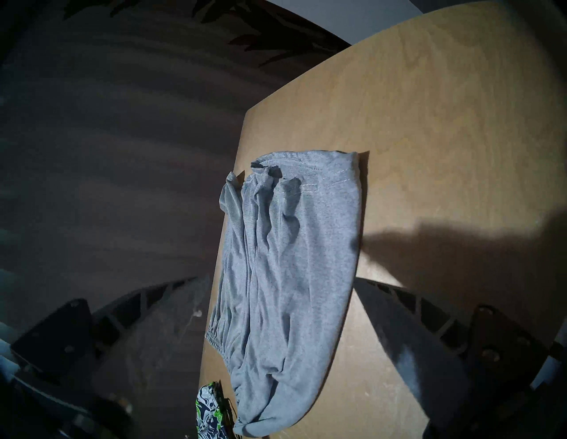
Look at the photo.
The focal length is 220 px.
<question>How far is the surface at x=230, y=396 away from the surface at x=195, y=345?</question>
<answer>1043mm</answer>
<question>Estimate depth: the surface at x=447, y=71.</question>
<answer>104mm</answer>
<question>distance from camera to the surface at x=230, y=396?</question>
<answer>375mm</answer>
<question>For this photo, is the surface at x=72, y=162 or the surface at x=246, y=129 closer to the camera?</question>
<answer>The surface at x=246, y=129</answer>
<question>Compare the depth of the surface at x=167, y=381 and the surface at x=251, y=397; which is closer to the camera?</question>
<answer>The surface at x=251, y=397</answer>
